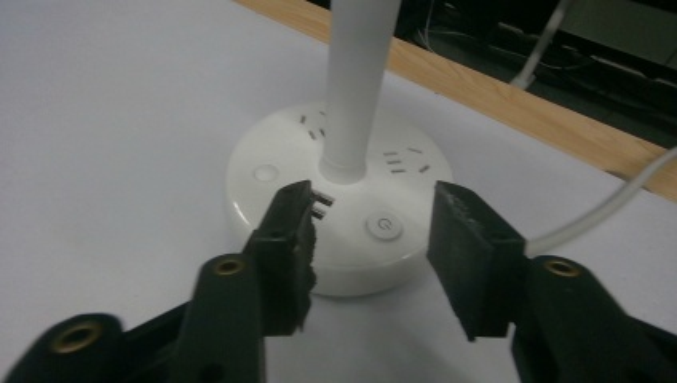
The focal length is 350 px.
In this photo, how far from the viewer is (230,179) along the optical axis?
166 millimetres

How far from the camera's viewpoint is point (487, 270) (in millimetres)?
71

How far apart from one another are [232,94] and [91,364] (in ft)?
0.760

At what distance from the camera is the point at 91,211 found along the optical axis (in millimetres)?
181

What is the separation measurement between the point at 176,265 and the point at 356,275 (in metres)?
0.088

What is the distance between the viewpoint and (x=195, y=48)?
293 millimetres

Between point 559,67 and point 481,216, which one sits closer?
point 481,216

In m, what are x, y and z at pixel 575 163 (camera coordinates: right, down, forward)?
(0.167, -0.019, 0.242)

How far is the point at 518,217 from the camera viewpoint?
8.04 inches

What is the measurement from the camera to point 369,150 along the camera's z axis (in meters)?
0.185

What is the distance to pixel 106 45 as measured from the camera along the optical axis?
28.4 centimetres

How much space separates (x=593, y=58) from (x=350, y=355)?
2002 mm

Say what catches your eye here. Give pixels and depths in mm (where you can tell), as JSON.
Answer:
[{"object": "power button", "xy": [384, 225], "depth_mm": 154}, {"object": "white cable", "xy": [599, 216]}, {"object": "thin stem", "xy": [360, 78], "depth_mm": 128}]

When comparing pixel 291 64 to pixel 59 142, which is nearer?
pixel 59 142

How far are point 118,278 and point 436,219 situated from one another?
0.147 meters

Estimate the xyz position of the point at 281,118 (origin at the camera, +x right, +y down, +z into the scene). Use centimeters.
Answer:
(-3.2, -4.1, 19.7)

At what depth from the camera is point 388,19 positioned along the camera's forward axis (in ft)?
0.373
